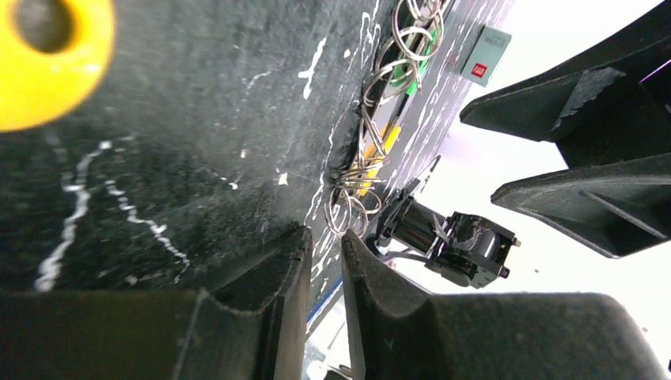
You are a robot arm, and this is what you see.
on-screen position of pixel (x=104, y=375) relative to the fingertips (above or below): below
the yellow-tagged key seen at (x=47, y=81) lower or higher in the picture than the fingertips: higher
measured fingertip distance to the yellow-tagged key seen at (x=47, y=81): 120mm
